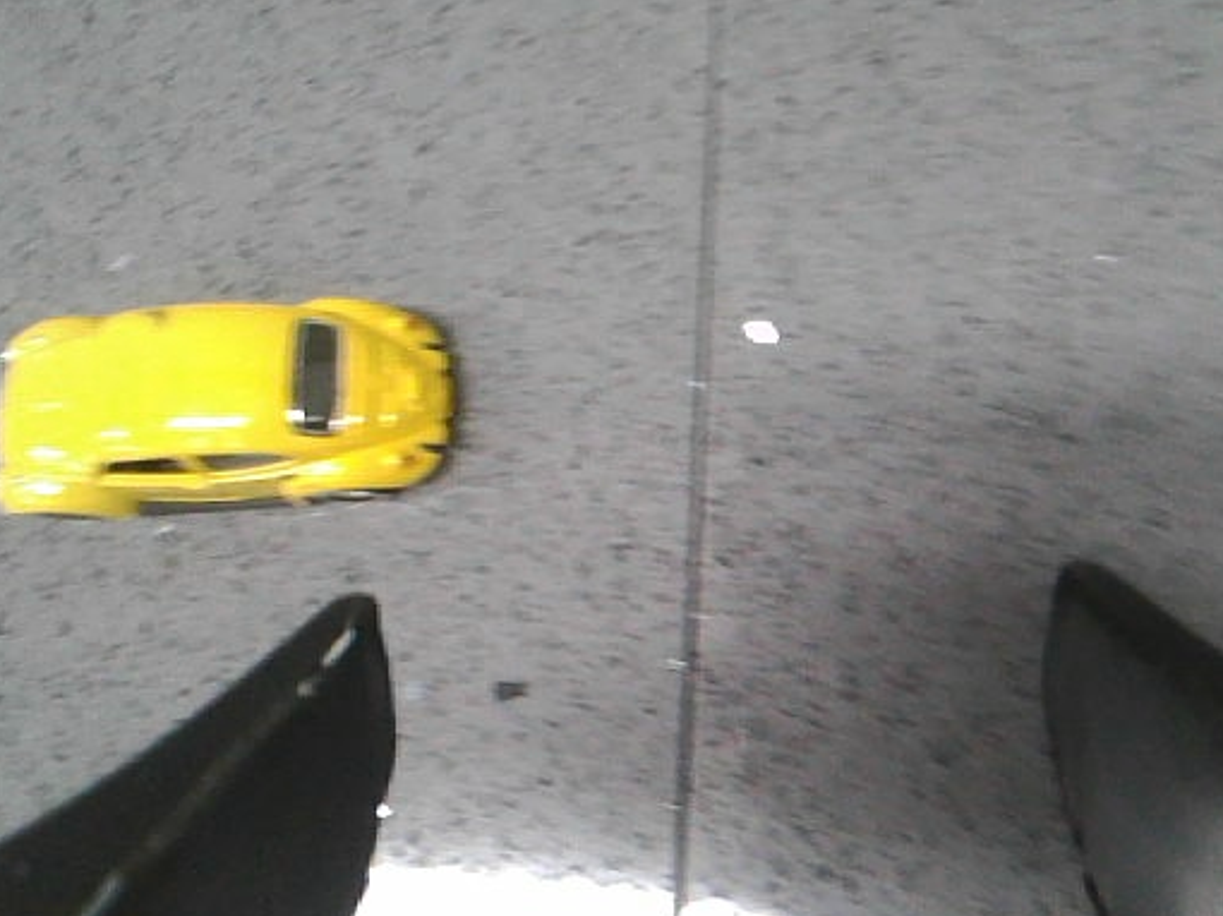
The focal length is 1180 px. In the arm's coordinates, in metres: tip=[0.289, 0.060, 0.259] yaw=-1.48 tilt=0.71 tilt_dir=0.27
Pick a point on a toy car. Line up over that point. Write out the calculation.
Toy car: at (200, 404)
Spot straight below the gripper: (842, 723)
Offset right in the picture ~ -0.131 m
Offset up in the picture ~ 0.067 m
Picture right, in the arm's axes = (cos(yaw), sin(yaw)) = (cos(-1.48), sin(-1.48)) = (0.091, -0.996)
Picture up, in the arm's axes = (-sin(yaw), cos(yaw)) = (0.996, 0.091)
Move = offset right * picture right + offset up * picture up = -0.131 * (0.091, -0.996) + 0.067 * (0.996, 0.091) = (0.055, 0.137) m
New position = tip + move = (0.289, 0.060) + (0.055, 0.137) = (0.344, 0.197) m
Distance to move = sqrt(0.055**2 + 0.137**2) = 0.148 m
Lined up to begin with (within 0.02 m)? 0.148 >= 0.02, so no
